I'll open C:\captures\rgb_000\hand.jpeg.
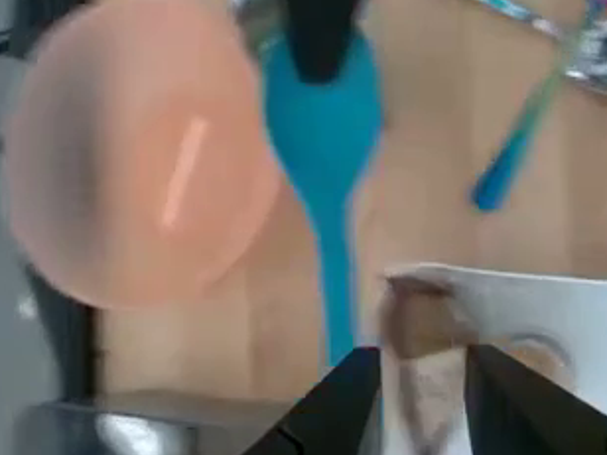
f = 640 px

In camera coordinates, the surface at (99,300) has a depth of 36.0 centimeters.
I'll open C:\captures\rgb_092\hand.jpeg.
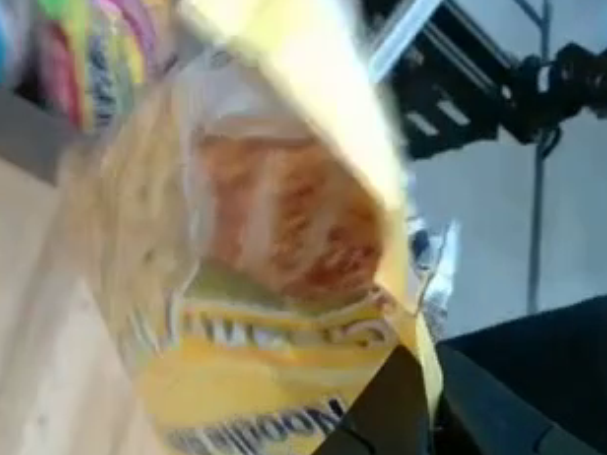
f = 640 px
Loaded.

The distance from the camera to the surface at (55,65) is 28.0 centimeters.
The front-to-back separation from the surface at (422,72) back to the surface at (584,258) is 200.1 centimeters.
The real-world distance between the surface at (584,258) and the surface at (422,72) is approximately 229.7 centimeters.
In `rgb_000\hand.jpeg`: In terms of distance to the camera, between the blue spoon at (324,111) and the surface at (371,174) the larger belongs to the surface at (371,174).
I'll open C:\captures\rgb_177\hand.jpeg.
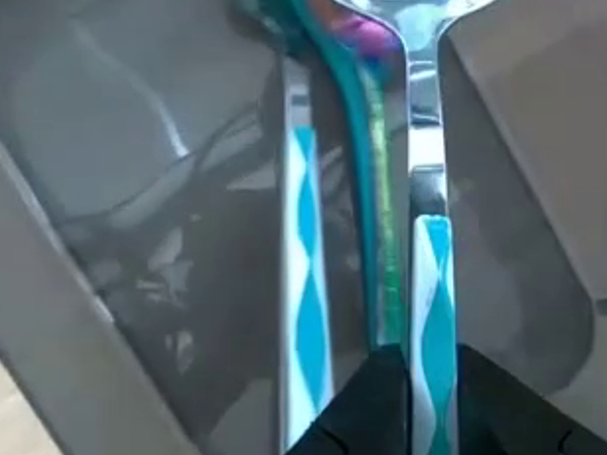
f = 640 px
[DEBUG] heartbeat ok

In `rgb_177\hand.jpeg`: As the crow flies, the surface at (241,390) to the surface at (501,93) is 11.2 centimeters.
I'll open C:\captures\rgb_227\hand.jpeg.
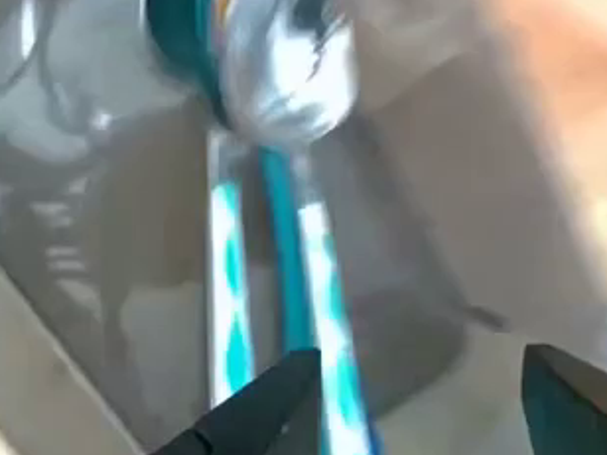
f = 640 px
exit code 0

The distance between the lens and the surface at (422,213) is 21.9 centimeters.
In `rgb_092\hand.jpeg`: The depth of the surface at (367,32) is 57.9 centimeters.
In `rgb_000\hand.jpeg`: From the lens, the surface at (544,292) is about 32.1 centimeters away.
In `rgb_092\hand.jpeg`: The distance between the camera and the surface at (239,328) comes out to 12.4 centimeters.
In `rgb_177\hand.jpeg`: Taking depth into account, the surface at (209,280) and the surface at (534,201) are 9.6 centimeters apart.
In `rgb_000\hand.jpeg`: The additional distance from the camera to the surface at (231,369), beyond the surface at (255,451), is 32.6 centimeters.
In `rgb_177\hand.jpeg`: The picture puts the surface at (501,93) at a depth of 18.4 centimeters.
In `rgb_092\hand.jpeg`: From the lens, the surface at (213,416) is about 13.3 centimeters away.
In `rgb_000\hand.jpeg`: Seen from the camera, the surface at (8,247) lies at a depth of 164.0 centimeters.
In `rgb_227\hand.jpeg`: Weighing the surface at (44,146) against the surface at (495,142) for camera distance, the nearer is the surface at (44,146).
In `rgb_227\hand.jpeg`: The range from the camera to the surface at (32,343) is 19.5 centimeters.
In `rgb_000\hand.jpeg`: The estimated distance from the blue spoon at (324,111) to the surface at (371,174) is 18.0 centimeters.
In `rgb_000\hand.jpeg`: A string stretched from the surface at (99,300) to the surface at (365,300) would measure 14.7 centimeters.
